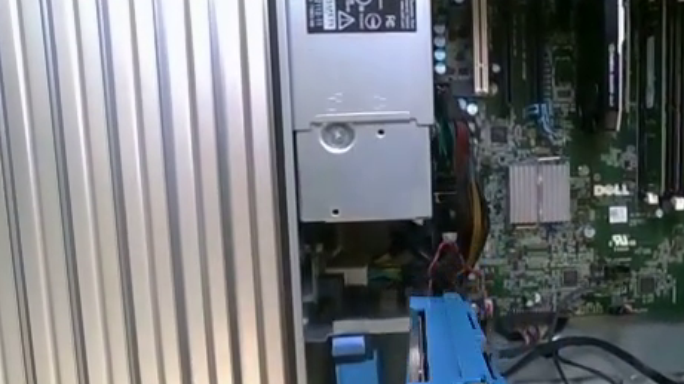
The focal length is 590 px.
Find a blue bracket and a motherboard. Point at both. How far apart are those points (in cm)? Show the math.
Blue bracket: pixel (355, 358), depth ≈ 29.2 cm
Motherboard: pixel (649, 76), depth ≈ 40.2 cm
Offset in the image plane ≈ 26.1 cm
Depth offset = 40.2 - 29.2 = 11.0 cm
Total distance = √(offset in the image plane² + depth offset²) = √(26.1² + 11.0²) = 28.3 cm
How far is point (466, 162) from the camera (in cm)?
35.1
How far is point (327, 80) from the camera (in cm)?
26.8
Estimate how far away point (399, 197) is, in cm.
27.7
